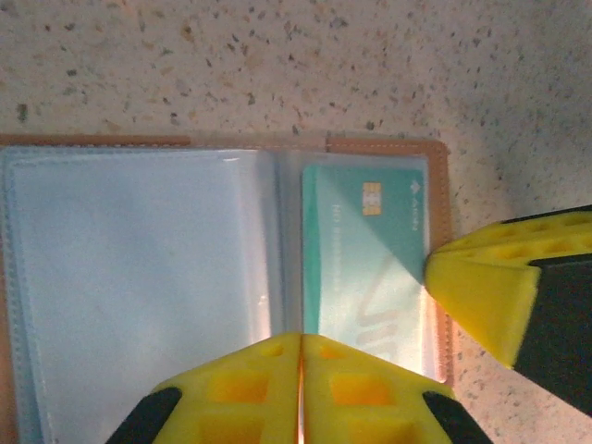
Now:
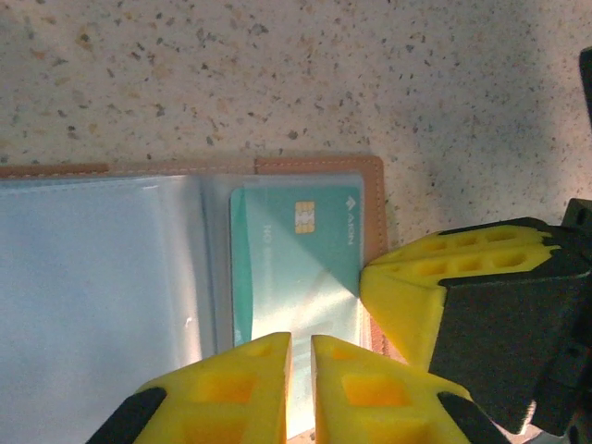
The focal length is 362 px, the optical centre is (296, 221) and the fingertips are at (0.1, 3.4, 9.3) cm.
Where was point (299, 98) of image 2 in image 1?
[375, 90]
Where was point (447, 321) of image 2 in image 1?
[540, 303]
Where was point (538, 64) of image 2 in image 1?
out of view
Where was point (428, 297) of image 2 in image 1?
[518, 278]
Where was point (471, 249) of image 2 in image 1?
[548, 233]
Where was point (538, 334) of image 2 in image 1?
out of view
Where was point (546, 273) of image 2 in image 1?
out of view
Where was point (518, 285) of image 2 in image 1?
out of view
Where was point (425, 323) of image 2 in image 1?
[513, 306]
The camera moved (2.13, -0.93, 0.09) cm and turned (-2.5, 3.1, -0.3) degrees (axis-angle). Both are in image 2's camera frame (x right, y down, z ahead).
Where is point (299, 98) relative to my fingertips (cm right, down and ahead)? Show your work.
In image 1: (375, 90)
Lens distortion: small
Corrected for the turn = (375, 90) rotated by (2.5, -3.1, 0.3) degrees = (357, 74)
Parallax in x = 357 - 299 = 58 px
Pixels from centre = 357 - 296 = 61 px
Depth = (focal length · move right - pixels from centre · move ahead) / parallax = (362 · 2.13 - 61 · 0.09) / 58 = (771.06 - 5.49) / 58 = 765.57 / 58 = 13.2 cm
Right of the camera = (x - centre x) · depth / focal length = (299 - 296) · 13.2 / 362 = 0.1 cm
Down from the camera = (y - centre y) · depth / focal length = (98 - 221) · 13.2 / 362 = -4.5 cm
Offset = (right, down, depth) - fingertips = (0.1, -4.5, 13.2) - (0.1, 3.4, 9.3) = (0.0, -7.9, 3.9) cm
If I closed now, would that point be between the fingertips? no
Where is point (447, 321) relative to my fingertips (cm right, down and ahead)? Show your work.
In image 1: (540, 303)
Lens distortion: small
Corrected for the turn = (540, 303) rotated by (2.5, -3.1, 0.3) degrees = (510, 285)
Parallax in x = 510 - 447 = 63 px
Pixels from centre = 510 - 296 = 214 px
Depth = (focal length · move right - pixels from centre · move ahead) / parallax = (362 · 2.13 - 214 · 0.09) / 63 = (771.06 - 19.26) / 63 = 751.8 / 63 = 11.9 cm
Right of the camera = (x - centre x) · depth / focal length = (447 - 296) · 11.9 / 362 = 5.0 cm
Down from the camera = (y - centre y) · depth / focal length = (321 - 221) · 11.9 / 362 = 3.3 cm
Offset = (right, down, depth) - fingertips = (5.0, 3.3, 11.9) - (0.1, 3.4, 9.3) = (4.9, -0.1, 2.6) cm
If I closed now, would that point be between the fingertips? no
